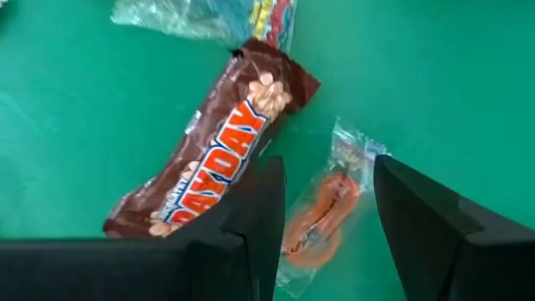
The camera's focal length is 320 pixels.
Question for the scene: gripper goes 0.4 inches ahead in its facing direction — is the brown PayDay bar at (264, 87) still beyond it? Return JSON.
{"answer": true}
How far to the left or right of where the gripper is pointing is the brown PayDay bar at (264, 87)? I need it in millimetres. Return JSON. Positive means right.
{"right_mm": -22}
